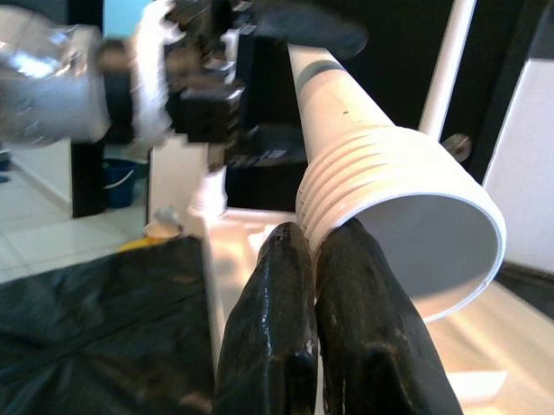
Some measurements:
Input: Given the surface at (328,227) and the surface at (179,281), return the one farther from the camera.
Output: surface at (179,281)
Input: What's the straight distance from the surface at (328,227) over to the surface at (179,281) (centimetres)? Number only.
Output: 39.3
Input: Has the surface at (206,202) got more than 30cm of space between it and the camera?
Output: yep
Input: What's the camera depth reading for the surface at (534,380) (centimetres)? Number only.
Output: 35.5
